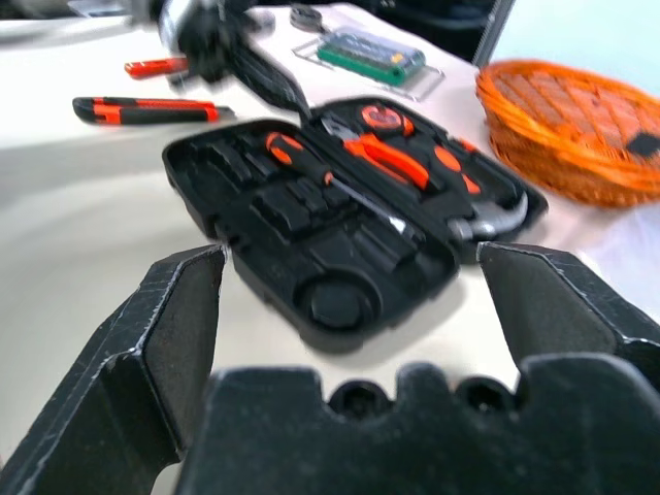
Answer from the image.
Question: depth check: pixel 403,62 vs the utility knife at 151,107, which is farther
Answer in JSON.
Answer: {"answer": "pixel 403,62"}

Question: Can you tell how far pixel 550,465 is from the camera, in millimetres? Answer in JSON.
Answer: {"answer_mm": 41}

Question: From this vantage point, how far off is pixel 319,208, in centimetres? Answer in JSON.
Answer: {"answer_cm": 31.7}

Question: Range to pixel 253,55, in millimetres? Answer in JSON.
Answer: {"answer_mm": 325}

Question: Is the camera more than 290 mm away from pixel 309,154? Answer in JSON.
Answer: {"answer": true}

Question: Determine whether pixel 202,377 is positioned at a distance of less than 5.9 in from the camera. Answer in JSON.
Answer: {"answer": true}

